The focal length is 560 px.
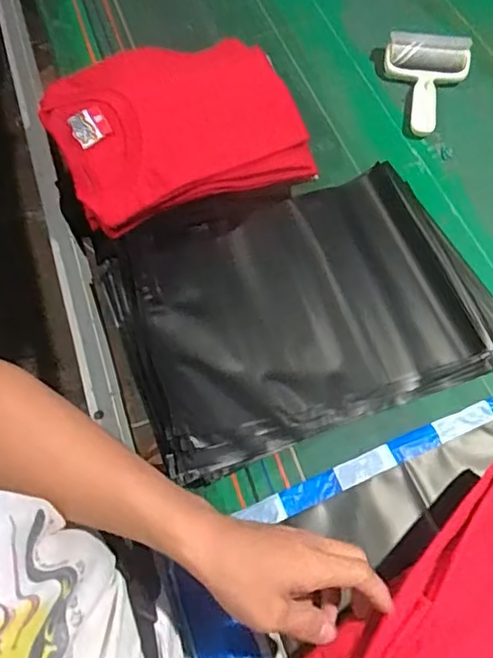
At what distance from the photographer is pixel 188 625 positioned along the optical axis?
20.73 inches

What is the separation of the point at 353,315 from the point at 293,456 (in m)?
0.162

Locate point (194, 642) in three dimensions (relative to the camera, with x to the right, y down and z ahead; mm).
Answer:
(-42, 265, 521)

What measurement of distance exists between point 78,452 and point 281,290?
29.6 cm

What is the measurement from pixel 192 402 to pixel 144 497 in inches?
6.19

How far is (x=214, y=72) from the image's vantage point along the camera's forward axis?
0.676 metres

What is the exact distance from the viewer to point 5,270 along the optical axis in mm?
1701

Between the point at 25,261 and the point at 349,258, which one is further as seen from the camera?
the point at 25,261

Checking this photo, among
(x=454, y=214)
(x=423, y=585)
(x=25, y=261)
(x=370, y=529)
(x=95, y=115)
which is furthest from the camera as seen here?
(x=25, y=261)

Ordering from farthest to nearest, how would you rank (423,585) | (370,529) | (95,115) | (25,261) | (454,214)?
(25,261), (454,214), (95,115), (370,529), (423,585)

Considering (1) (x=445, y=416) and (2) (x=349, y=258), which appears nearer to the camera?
(1) (x=445, y=416)

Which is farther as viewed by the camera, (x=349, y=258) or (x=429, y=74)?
(x=429, y=74)

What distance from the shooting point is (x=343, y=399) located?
23.18 inches

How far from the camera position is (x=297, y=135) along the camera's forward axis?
2.218 ft

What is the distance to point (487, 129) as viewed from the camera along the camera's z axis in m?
0.709

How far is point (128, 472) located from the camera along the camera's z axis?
43.3cm

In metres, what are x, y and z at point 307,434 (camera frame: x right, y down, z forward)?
(0.063, 0.105, 0.584)

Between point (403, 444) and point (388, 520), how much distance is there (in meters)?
0.072

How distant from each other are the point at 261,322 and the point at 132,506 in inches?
10.19

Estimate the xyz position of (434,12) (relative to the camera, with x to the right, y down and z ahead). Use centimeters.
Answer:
(33.3, -56.1, 92.1)

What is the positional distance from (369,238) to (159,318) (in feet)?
0.841

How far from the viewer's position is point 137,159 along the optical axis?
0.618 metres

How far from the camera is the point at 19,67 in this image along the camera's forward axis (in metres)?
0.803
